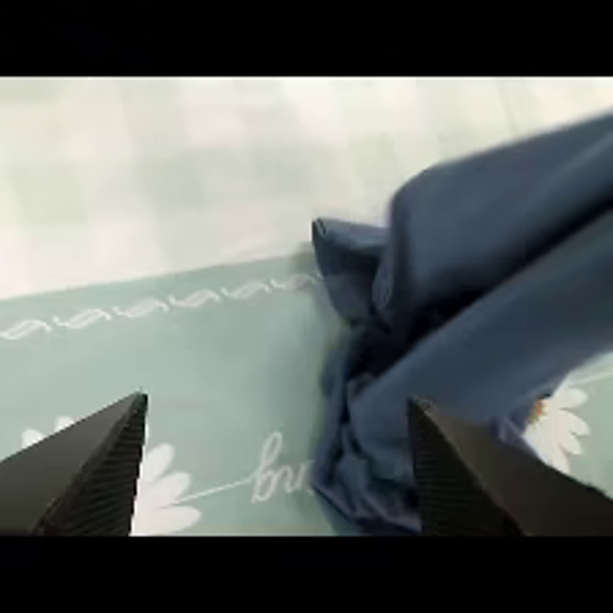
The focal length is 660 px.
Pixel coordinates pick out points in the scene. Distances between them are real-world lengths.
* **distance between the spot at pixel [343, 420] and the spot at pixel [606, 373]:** 23.6 centimetres.
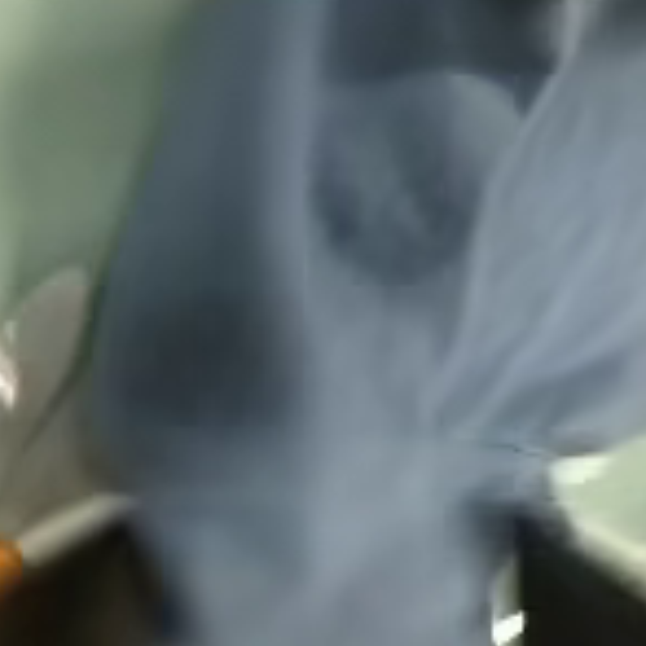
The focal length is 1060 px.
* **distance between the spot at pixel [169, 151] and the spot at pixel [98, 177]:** 0.9 centimetres.
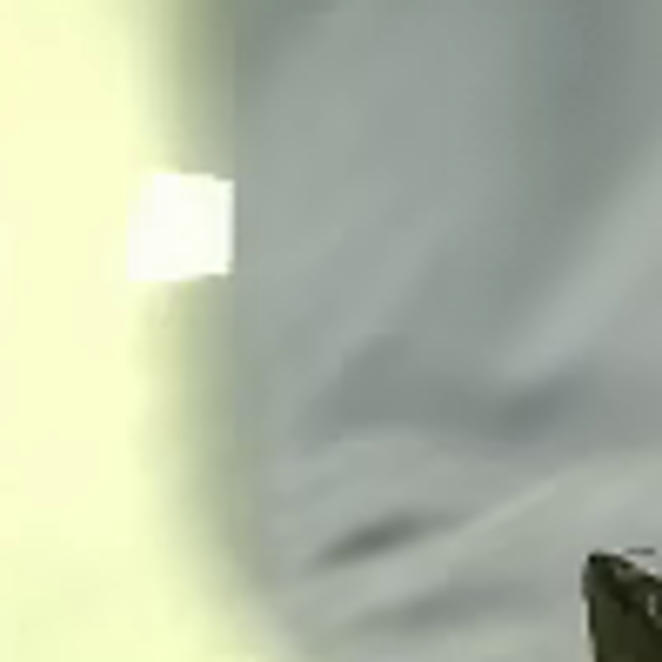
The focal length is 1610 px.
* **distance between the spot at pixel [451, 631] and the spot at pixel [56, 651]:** 8.2 centimetres.
